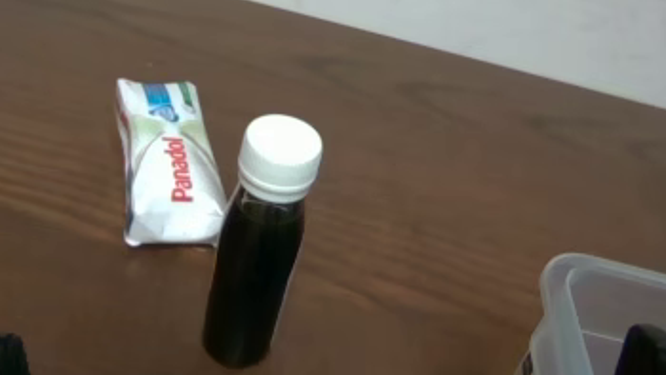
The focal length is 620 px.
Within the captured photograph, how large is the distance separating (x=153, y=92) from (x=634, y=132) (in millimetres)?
427

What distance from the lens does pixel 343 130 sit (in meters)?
0.450

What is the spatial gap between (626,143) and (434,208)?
0.239 metres

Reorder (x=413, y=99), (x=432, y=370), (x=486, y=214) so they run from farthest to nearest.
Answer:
(x=413, y=99), (x=486, y=214), (x=432, y=370)

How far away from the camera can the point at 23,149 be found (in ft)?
1.154

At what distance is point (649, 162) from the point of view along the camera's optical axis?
0.522 metres

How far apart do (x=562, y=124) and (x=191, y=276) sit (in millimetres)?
368

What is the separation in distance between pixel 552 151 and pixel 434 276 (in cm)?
20.2

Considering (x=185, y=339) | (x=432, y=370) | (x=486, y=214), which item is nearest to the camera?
(x=185, y=339)

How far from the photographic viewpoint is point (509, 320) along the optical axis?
1.121 ft

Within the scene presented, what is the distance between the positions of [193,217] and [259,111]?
0.149m

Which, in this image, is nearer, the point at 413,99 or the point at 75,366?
the point at 75,366

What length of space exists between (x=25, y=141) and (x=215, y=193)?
0.130 meters

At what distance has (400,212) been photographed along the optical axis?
0.392m

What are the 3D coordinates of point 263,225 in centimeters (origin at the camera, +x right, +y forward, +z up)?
(-2.6, 23.0, -1.4)

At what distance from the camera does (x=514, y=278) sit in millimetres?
370

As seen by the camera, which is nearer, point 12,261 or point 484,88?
point 12,261

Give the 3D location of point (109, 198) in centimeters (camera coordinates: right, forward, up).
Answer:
(-12.4, 33.9, -0.6)

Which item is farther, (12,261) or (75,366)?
(12,261)

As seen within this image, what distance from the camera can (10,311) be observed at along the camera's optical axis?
0.270 m

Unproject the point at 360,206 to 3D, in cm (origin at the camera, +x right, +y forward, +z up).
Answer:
(1.7, 38.8, -1.1)

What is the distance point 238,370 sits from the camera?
27.8cm

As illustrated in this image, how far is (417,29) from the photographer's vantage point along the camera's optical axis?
1.929ft
